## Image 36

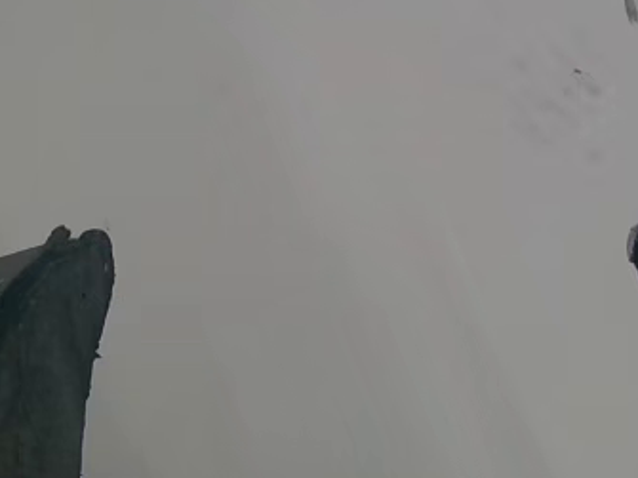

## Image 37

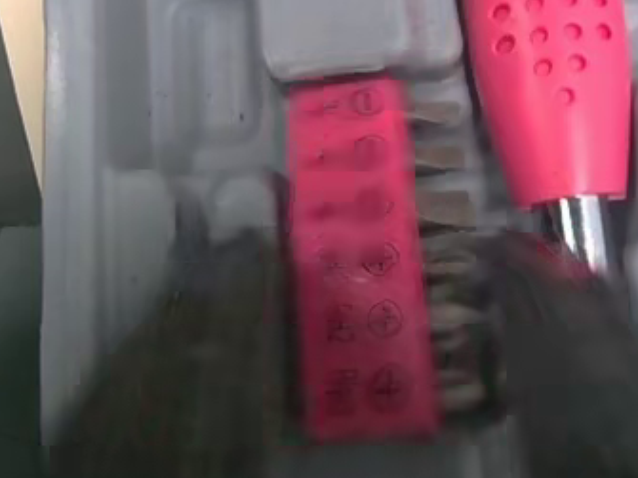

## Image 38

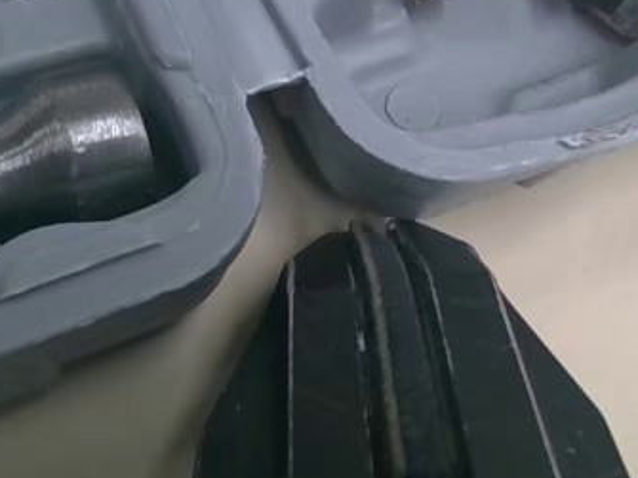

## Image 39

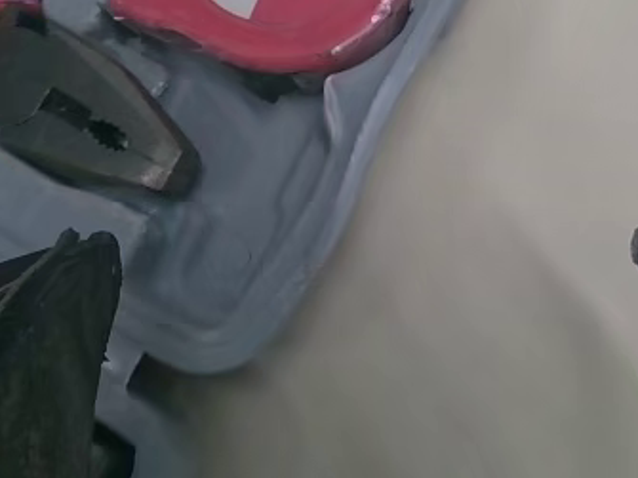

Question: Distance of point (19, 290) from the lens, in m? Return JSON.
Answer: {"value_m": 0.072}

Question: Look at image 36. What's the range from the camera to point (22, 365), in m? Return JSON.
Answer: {"value_m": 0.070}

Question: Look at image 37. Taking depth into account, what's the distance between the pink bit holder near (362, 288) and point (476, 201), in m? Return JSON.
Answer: {"value_m": 0.024}

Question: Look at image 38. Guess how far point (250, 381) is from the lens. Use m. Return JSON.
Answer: {"value_m": 0.067}

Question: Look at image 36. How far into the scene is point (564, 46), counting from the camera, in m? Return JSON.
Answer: {"value_m": 0.385}

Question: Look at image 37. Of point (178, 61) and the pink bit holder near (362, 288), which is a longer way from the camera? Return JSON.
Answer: {"value": "point (178, 61)"}

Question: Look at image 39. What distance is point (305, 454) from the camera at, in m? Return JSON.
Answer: {"value_m": 0.157}

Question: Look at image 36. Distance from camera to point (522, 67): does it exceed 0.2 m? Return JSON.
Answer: {"value": true}

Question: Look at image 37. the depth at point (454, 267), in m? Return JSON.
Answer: {"value_m": 0.092}

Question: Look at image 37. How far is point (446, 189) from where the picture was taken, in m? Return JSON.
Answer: {"value_m": 0.106}

